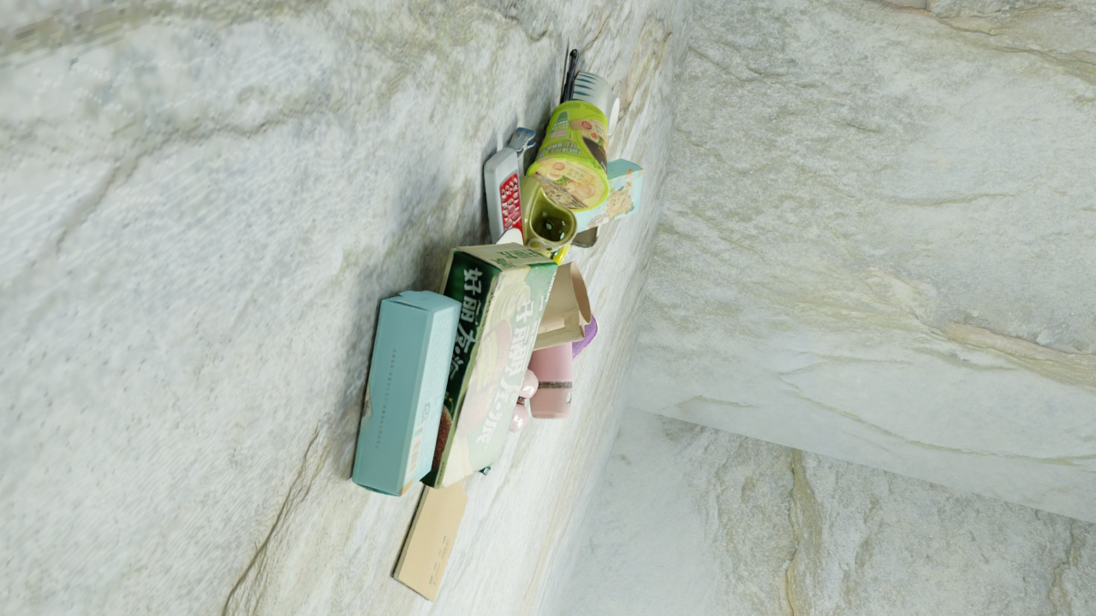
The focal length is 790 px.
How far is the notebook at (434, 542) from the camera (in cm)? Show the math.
Edge pixels: (459, 483), (421, 596)
True span ≈ 14.9 cm
Span in the image = √((459 - 421)² + (596 - 483)²) = 119 px
Distance = focal length · true span / span in the image = 790 · 14.9 / 119 = 98.9 cm
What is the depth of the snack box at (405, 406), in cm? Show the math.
Edge pixels: (422, 291), (387, 494)
True span ≈ 18.6 cm
Span in the image = √((422 - 387)² + (494 - 291)²) = 206 px
Distance = focal length · true span / span in the image = 790 · 18.6 / 206 = 71.3 cm
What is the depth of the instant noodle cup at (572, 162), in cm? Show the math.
Edge pixels: (571, 100), (571, 210)
True span ≈ 14.9 cm
Span in the image = 210 - 100 = 110 px
Distance = focal length · true span / span in the image = 790 · 14.9 / 110 = 107.0 cm
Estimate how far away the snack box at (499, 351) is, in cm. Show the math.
Edge pixels: (510, 244), (436, 487)
True span ≈ 25.8 cm
Span in the image = √((510 - 436)² + (487 - 244)²) = 254 px
Distance = focal length · true span / span in the image = 790 · 25.8 / 254 = 80.2 cm
